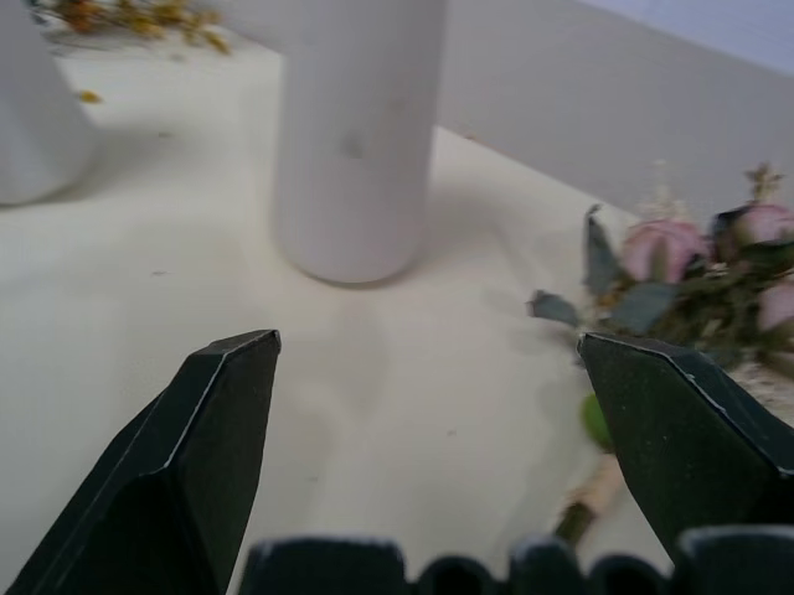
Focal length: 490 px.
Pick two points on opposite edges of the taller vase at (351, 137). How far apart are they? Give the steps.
Actual size ≈ 7.0 cm
Endpoints: (281, 130), (430, 145)
Size in pixels = √((430 − 281)² + (145 − 130)²) = 150 px
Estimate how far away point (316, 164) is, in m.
0.220
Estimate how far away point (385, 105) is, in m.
0.192
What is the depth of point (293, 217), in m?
0.249
